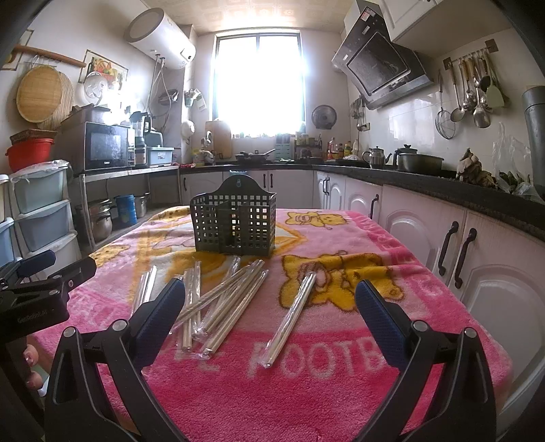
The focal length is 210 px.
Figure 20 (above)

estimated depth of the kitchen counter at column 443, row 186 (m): 0.34
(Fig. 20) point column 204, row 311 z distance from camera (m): 0.26
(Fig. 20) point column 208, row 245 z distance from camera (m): 0.44
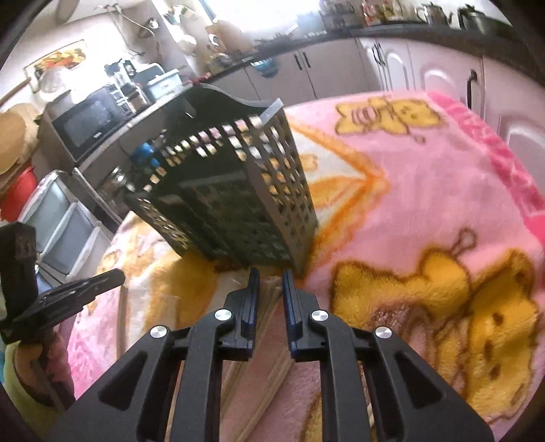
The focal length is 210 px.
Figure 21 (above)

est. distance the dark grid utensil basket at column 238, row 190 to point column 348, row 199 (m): 0.13
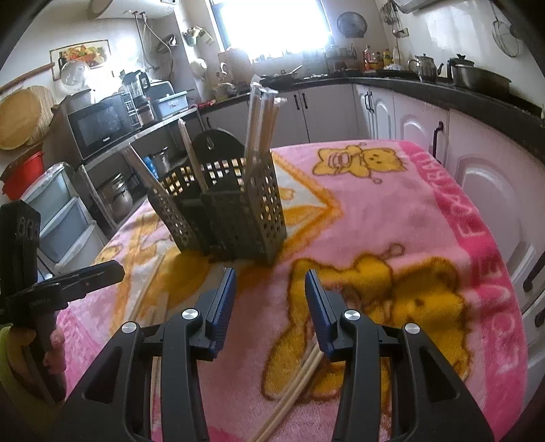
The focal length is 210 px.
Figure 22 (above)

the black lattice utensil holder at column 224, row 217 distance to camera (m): 0.23
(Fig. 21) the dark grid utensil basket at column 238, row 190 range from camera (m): 0.12
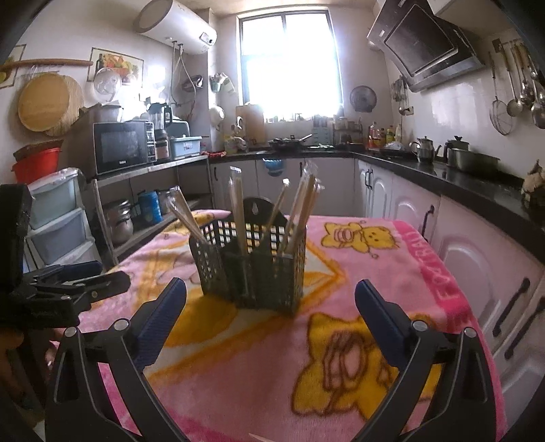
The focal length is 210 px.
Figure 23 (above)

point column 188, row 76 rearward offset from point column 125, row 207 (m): 0.66
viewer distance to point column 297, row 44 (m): 1.75
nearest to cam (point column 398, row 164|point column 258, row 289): point column 258, row 289
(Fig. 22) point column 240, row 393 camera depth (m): 0.14
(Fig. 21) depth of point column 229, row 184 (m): 0.11
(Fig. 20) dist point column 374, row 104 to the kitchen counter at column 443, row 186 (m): 1.50
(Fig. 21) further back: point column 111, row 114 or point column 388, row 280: point column 111, row 114
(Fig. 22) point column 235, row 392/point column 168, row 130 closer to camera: point column 235, row 392
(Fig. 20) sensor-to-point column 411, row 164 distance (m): 0.85
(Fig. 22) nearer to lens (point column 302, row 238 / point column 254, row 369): point column 254, row 369
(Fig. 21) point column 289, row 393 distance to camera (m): 0.11
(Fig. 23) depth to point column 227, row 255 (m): 0.30
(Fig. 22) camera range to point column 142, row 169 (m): 0.25
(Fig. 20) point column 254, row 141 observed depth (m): 2.29
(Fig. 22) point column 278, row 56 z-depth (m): 1.59
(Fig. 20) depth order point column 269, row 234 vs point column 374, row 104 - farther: point column 374, row 104
